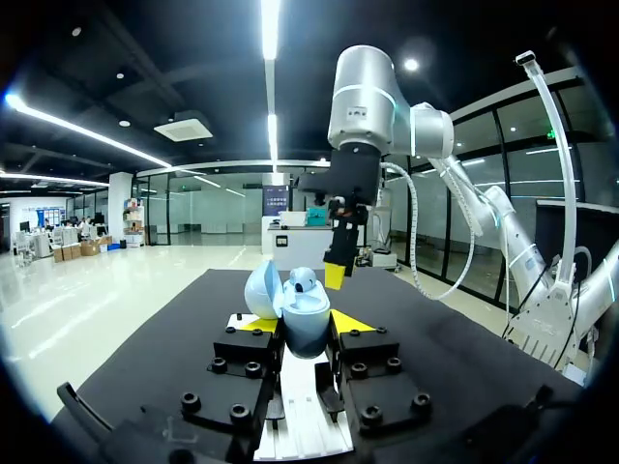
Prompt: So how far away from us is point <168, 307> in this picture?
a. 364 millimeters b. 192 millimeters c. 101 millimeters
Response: a.

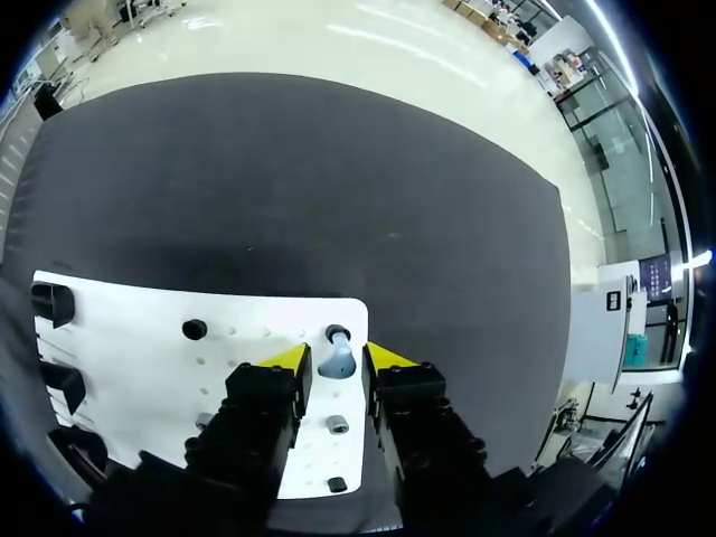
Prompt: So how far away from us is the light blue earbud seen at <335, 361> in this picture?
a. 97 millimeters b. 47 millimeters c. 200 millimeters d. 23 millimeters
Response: a.

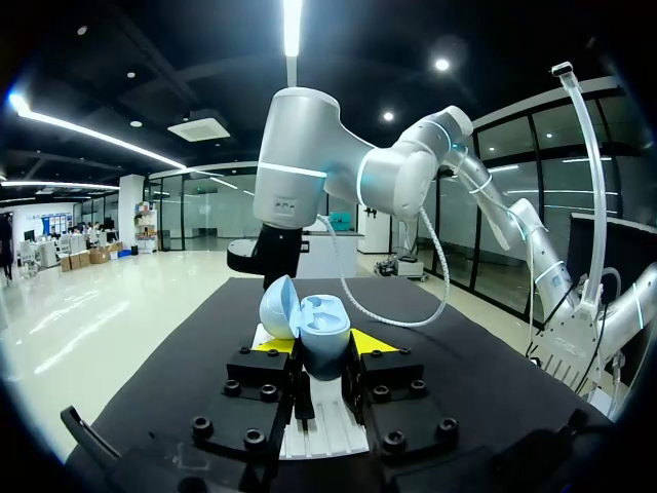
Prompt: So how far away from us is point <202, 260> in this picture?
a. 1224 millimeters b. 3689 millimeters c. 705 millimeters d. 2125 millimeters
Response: b.

